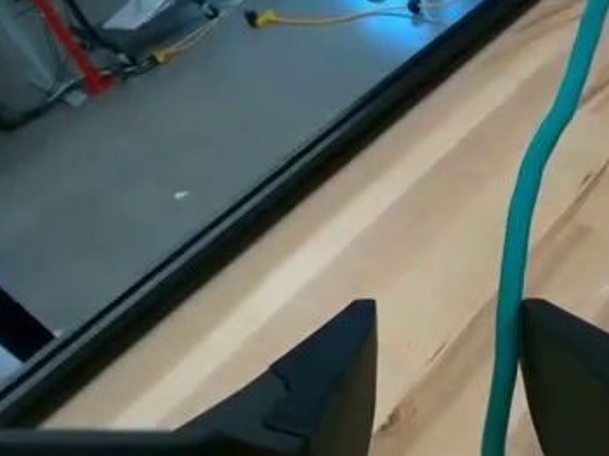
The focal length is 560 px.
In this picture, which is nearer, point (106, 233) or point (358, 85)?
point (106, 233)

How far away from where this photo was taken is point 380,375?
244 millimetres

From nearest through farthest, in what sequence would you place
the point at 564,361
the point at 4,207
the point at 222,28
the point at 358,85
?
the point at 564,361 → the point at 358,85 → the point at 4,207 → the point at 222,28

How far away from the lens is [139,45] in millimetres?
3025

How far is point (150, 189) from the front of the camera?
6.669 ft

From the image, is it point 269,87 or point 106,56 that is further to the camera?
point 106,56

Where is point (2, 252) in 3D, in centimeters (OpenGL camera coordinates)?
(-101.2, -8.3, -205.7)

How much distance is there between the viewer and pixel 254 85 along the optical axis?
2.37 m

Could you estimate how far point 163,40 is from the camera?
3055 mm

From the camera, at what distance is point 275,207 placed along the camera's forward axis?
0.35m

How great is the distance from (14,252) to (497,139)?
201.8 cm

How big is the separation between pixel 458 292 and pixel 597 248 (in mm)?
69

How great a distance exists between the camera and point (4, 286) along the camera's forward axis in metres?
1.90

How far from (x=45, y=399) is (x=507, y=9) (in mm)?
406

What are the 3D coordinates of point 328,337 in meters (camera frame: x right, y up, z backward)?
(0.004, -0.016, -0.084)

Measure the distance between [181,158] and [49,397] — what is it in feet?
6.18

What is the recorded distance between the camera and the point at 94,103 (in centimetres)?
279.5
